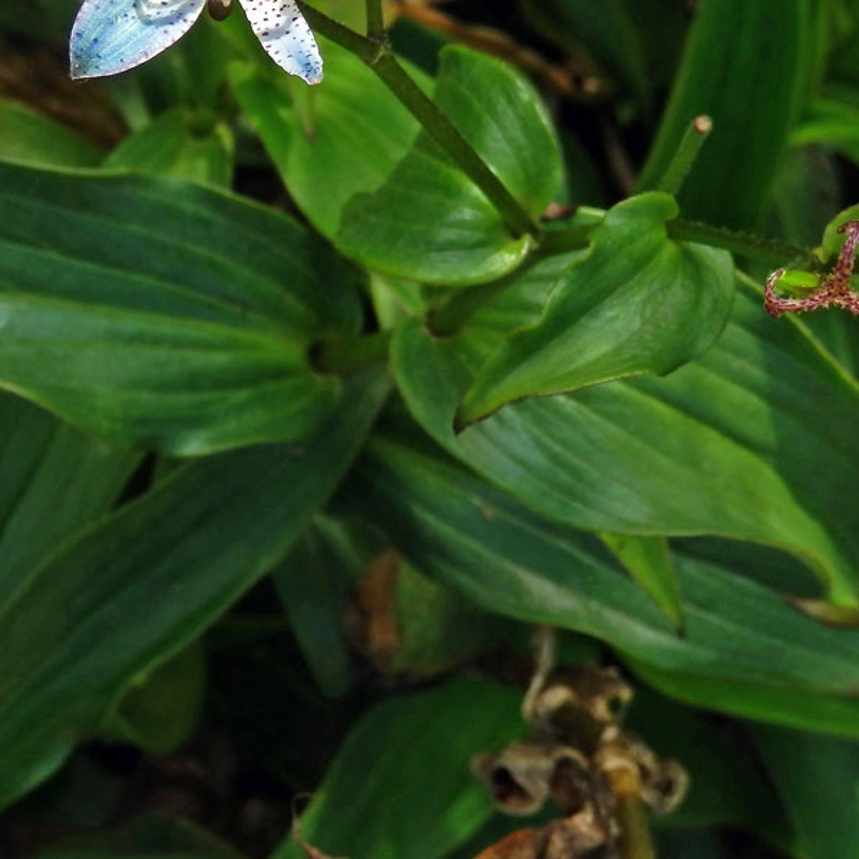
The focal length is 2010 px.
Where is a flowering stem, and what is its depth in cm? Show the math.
Position in the image: (423, 114)
Edge pixels: (306, 3), (537, 234)
Apparent span = √((537 − 306)² + (234 − 3)²) = 327 px
Actual span ≈ 2.9 cm
Distance from the camera = focal length × actual span / apparent span = 2010 × 2.9 / 327 = 17.8 cm
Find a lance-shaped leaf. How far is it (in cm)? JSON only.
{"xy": [16, 291], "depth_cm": 22.1}
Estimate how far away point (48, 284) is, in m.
0.222
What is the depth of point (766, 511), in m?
0.214
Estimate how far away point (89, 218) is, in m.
0.223
